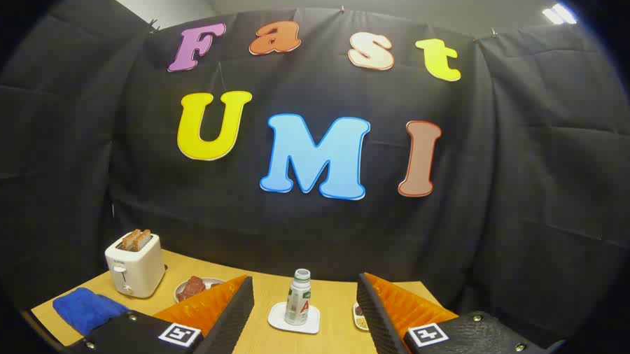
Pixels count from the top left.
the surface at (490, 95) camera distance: 0.64 meters
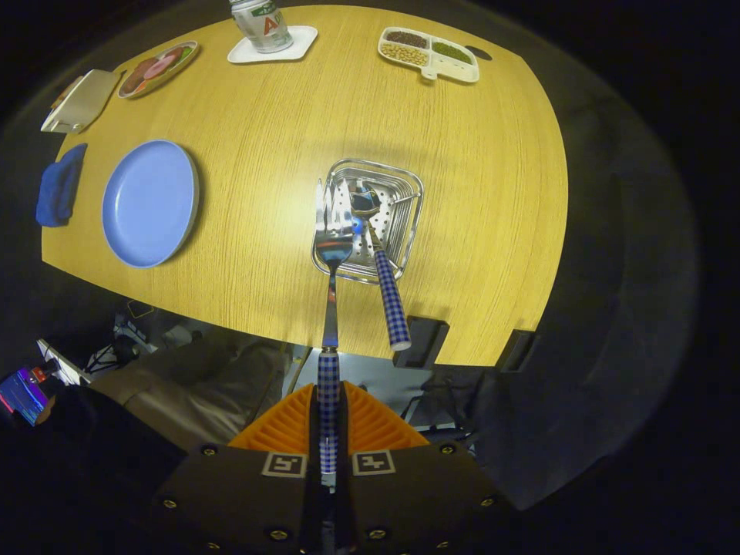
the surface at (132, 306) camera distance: 0.78 meters
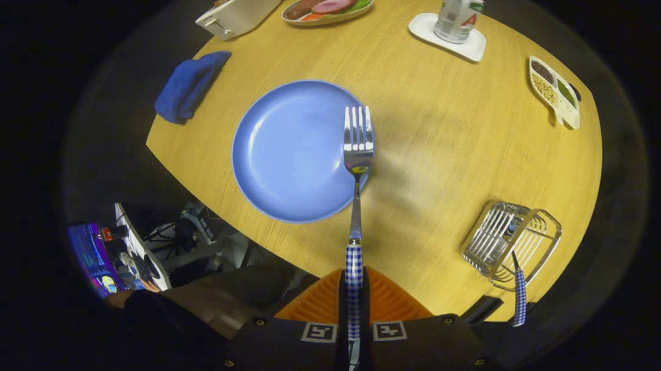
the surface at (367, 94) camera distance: 0.25 meters
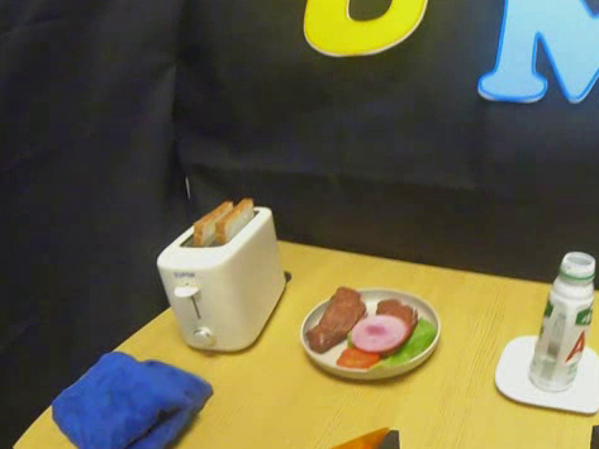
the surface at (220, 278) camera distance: 0.56 meters
